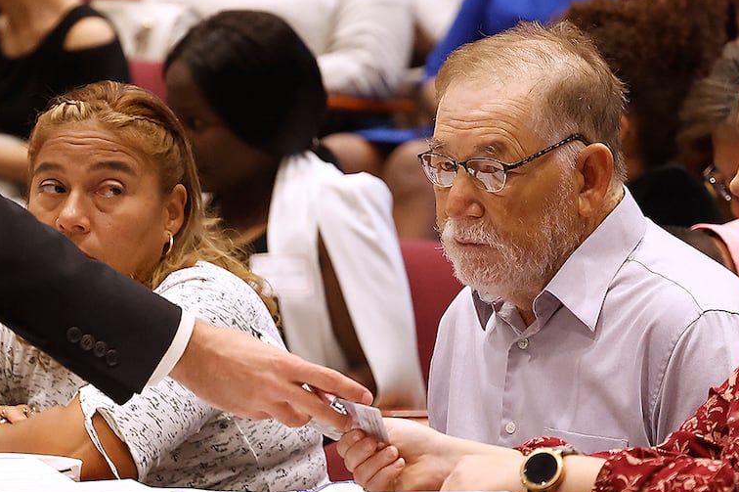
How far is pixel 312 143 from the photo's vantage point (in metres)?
7.63

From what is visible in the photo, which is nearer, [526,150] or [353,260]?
[526,150]

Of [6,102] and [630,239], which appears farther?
[6,102]

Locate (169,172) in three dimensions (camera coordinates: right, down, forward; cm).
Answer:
(-29, -11, 565)

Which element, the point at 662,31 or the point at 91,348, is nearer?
the point at 91,348

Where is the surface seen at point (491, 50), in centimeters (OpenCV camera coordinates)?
(16, -26, 503)

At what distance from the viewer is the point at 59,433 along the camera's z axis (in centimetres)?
503

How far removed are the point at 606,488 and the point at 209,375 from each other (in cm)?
45

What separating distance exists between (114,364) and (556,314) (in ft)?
3.76

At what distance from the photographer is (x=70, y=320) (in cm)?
397

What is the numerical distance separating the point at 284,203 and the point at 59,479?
8.86ft

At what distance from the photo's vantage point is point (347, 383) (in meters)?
4.03

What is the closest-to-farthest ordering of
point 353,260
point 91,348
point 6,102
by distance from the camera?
point 91,348, point 353,260, point 6,102

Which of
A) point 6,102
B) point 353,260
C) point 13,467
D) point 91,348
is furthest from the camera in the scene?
point 6,102

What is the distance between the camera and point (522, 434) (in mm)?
5088

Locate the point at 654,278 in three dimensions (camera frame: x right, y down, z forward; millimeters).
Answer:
(368, 42, 4982)

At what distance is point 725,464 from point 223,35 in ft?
12.2

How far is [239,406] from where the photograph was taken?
417 cm

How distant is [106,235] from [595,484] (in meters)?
1.66

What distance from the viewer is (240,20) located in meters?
7.50

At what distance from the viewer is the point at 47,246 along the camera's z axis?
13.1ft

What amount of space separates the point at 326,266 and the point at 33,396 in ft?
5.49

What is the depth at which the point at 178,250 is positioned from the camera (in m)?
5.68
